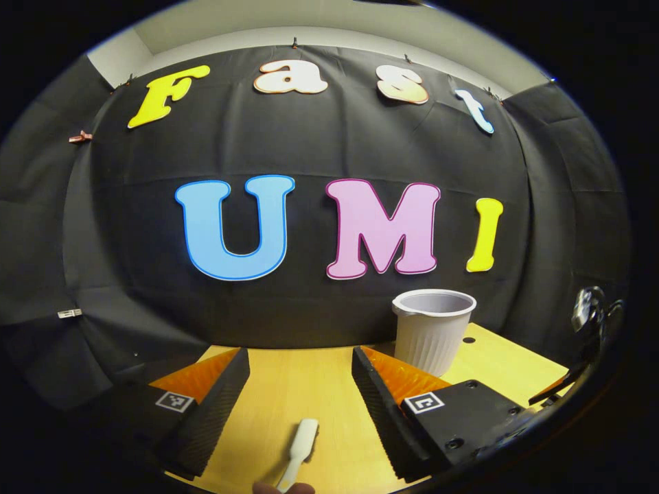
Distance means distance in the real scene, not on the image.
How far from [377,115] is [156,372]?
1135 mm

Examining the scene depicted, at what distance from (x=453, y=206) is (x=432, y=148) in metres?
0.213

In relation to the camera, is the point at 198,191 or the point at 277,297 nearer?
the point at 198,191

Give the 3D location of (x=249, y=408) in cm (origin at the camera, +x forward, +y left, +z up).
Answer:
(36.0, 16.9, -43.9)

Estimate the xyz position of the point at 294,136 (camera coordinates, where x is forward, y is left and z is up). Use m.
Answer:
(0.513, 0.084, 0.337)

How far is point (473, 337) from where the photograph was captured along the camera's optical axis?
0.652 meters

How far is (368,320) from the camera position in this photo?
648 mm

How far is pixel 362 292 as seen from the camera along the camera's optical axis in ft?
2.024

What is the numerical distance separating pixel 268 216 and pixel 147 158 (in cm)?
45.4

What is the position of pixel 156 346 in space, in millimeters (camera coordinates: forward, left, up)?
(481, 554, -380)

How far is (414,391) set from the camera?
82 mm

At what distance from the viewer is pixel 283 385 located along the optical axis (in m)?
0.475

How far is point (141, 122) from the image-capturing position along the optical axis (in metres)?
0.404

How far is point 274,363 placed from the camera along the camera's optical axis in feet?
1.901

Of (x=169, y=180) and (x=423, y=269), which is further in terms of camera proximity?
(x=423, y=269)

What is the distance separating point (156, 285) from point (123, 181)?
0.402 metres

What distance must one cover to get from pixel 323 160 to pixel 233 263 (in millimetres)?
386

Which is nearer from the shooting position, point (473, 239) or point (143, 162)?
point (143, 162)

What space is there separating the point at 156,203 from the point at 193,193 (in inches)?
5.10

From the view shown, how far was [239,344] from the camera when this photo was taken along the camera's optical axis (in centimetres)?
61.6

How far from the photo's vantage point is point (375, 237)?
58.7 cm
